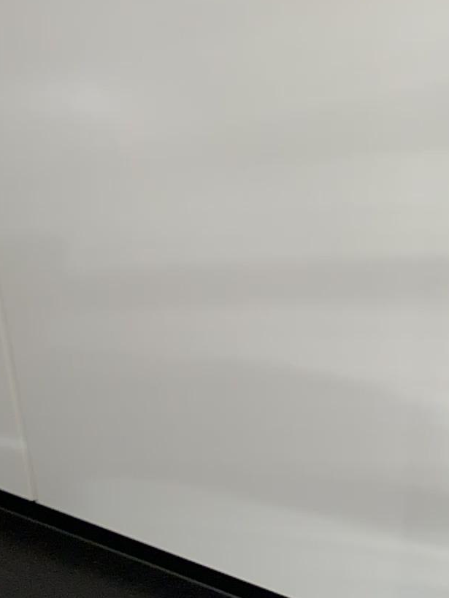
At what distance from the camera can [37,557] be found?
2139 mm

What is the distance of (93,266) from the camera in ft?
5.91

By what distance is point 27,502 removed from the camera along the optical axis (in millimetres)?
2166

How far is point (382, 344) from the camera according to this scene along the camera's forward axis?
1.58 m

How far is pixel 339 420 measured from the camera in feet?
5.51

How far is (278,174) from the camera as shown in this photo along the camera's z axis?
1548 mm

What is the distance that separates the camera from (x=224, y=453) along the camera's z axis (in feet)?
6.02

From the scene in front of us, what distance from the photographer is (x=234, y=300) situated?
5.52 ft
